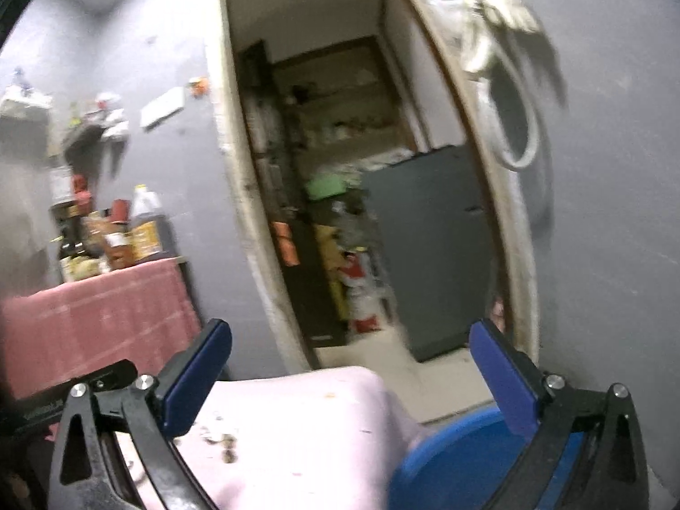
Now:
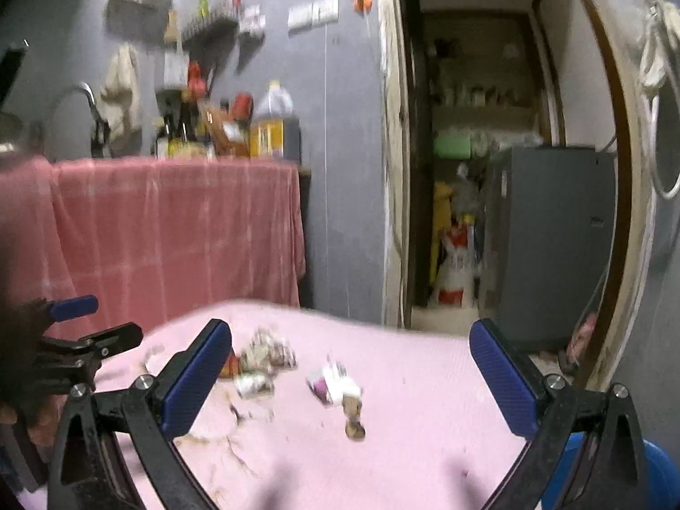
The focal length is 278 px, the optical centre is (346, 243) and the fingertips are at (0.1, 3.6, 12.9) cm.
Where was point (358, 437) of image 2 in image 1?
[232, 460]
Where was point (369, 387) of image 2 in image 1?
[247, 424]
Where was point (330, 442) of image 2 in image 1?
[214, 467]
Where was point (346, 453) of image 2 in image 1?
[223, 471]
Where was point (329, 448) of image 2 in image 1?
[215, 471]
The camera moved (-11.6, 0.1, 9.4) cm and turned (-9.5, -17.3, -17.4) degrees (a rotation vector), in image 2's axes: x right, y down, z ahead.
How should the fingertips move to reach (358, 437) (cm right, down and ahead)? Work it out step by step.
In image 1: (232, 460)
Lens distortion: too large to triangulate
Estimated depth ~ 17.8 cm
Right of the camera ~ 1.0 cm
Down from the camera ~ 15.2 cm
Offset = (right, down, depth) - fingertips = (1.0, 15.2, 17.8) - (0.1, 3.6, 12.9) = (0.9, 11.6, 4.9) cm
If I closed now, would that point be between the fingertips? no
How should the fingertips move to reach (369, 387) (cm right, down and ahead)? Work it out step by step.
In image 1: (247, 424)
Lens distortion: too large to triangulate
Estimated depth ~ 24.2 cm
Right of the camera ~ 2.3 cm
Down from the camera ~ 13.9 cm
Offset = (right, down, depth) - fingertips = (2.3, 13.9, 24.2) - (0.1, 3.6, 12.9) = (2.2, 10.3, 11.3) cm
If I closed now, would that point be between the fingertips? no
